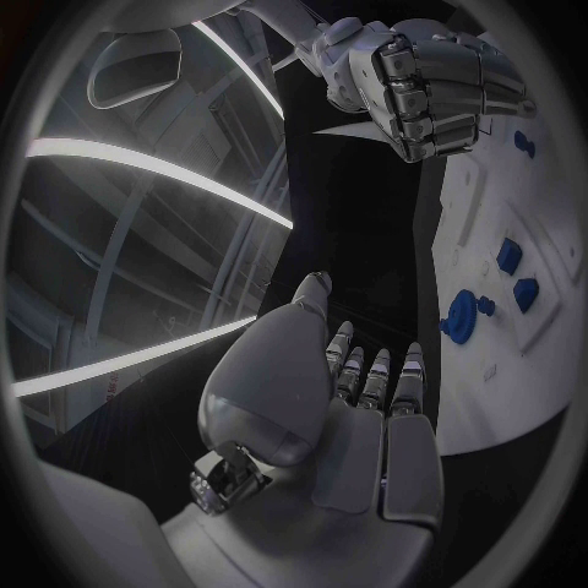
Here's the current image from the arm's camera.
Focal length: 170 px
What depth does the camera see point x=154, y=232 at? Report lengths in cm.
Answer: about 155.2cm
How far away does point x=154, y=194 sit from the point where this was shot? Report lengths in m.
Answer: about 1.418m
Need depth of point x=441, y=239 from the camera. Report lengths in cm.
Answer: about 22.3cm
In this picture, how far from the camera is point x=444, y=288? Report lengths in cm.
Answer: about 19.7cm
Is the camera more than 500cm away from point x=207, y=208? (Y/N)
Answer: N
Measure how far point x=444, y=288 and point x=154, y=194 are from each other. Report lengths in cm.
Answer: about 246.7cm
